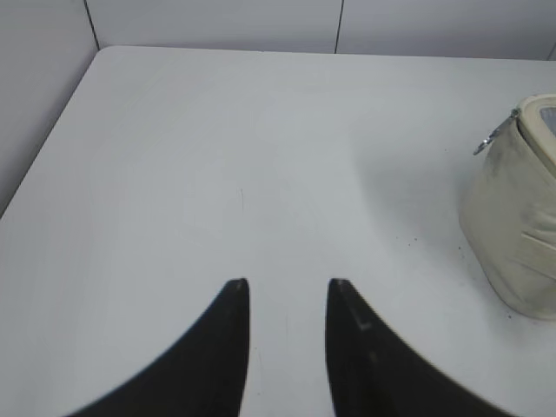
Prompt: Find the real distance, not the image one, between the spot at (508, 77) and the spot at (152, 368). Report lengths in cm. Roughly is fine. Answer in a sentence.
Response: My estimate is 71 centimeters.

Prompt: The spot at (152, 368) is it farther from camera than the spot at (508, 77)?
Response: No

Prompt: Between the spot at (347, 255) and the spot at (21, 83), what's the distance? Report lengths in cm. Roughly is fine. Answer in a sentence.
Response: It's about 43 centimeters.

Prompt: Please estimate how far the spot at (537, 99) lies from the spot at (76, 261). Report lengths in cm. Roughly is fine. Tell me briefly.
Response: Somewhere around 44 centimeters.

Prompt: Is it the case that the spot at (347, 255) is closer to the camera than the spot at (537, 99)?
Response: No

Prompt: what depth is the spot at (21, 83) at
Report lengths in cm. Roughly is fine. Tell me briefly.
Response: About 51 centimeters.

